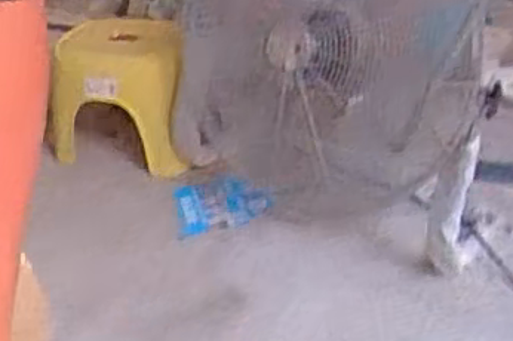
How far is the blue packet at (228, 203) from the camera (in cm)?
153.6
